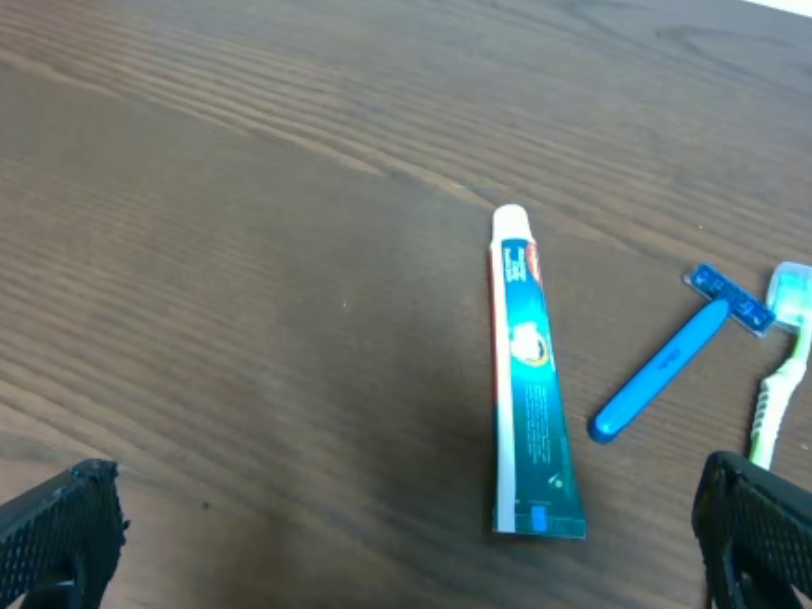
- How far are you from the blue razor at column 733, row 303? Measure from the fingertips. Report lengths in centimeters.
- It's 24.2 cm.
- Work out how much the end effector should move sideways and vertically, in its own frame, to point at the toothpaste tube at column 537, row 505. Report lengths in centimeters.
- Go 5.0 cm to the right and 9.1 cm down.
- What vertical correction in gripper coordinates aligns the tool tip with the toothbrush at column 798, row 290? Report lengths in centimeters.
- The gripper's vertical error to the toothbrush at column 798, row 290, expressed in its own frame, is 5.7 cm down.
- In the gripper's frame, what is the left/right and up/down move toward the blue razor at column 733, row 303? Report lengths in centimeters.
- The sideways and vertical offset from the gripper's axis to the blue razor at column 733, row 303 is 15.6 cm to the right and 6.2 cm down.
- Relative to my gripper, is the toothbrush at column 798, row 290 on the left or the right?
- Looks like right.
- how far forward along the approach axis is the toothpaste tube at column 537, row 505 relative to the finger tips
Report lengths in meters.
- Around 0.082 m forward.
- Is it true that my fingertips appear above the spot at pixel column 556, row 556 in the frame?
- Yes.
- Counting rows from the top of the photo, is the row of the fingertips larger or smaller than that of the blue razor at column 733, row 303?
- The row number is larger for the fingertips.
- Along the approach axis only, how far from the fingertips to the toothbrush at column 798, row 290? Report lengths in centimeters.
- Around 17.9 cm to go.
